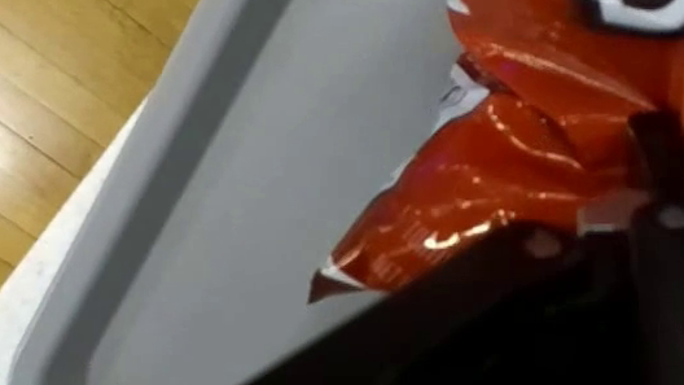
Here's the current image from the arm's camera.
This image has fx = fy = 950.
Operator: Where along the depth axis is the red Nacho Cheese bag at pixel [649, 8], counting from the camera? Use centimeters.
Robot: 14.4 cm
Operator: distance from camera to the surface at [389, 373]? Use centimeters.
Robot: 9.9 cm
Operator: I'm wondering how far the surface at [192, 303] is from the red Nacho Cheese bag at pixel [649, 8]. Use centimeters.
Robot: 22.2 cm
